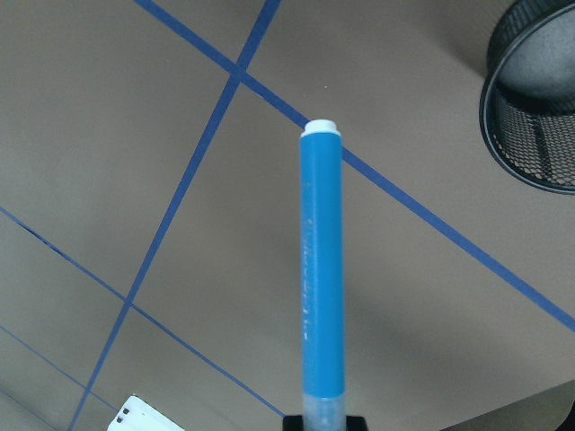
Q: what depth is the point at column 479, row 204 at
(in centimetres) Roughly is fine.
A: 32 cm
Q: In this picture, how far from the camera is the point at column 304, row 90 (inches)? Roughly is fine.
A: 13 in
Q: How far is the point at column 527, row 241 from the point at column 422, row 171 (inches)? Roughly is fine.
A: 4 in
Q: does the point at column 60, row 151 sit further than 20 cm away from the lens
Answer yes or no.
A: yes
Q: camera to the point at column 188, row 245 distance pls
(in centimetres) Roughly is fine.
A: 48 cm
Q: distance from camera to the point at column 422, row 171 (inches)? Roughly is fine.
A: 13 in
